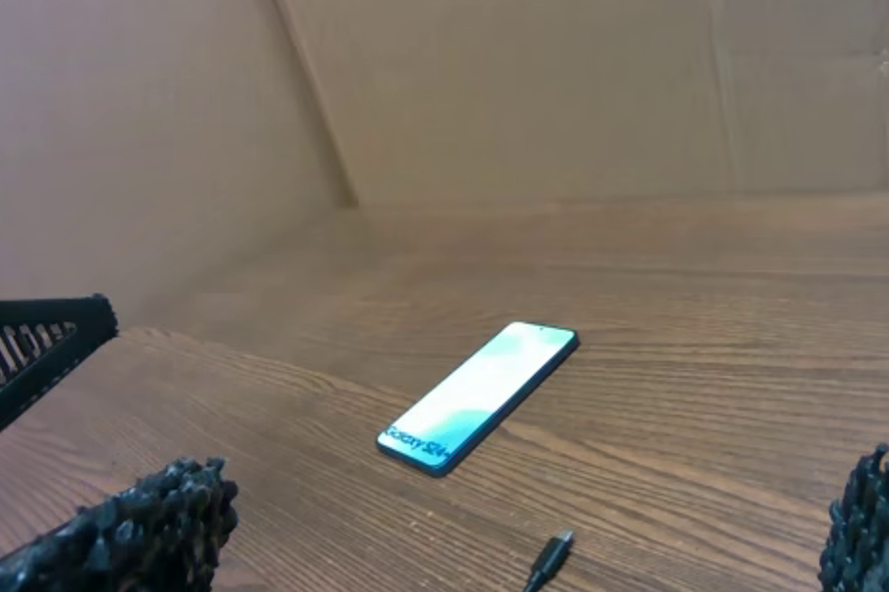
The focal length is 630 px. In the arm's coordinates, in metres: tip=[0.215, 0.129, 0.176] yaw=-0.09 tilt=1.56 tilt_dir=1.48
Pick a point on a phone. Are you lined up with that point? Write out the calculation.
Phone: at (448, 423)
Going straight down, the gripper lands: below the picture
Gap right in the picture ≈ -0.119 m
Gap up in the picture ≈ 0.274 m
Picture right, in the arm's axes = (cos(yaw), sin(yaw)) = (cos(-0.09), sin(-0.09)) = (0.996, -0.090)
Picture up, in the arm's axes = (-sin(yaw), cos(yaw)) = (0.090, 0.996)
Move = gap right · picture right + gap up · picture up = -0.119 · (0.996, -0.090) + 0.274 · (0.090, 0.996) = (-0.094, 0.284) m
New position = tip + move = (0.215, 0.129) + (-0.094, 0.284) = (0.121, 0.413) m
Length of the move = √((-0.094)² + 0.284²) = 0.299 m
Lined up (within 0.02 m)? 0.299 ≥ 0.02, so no
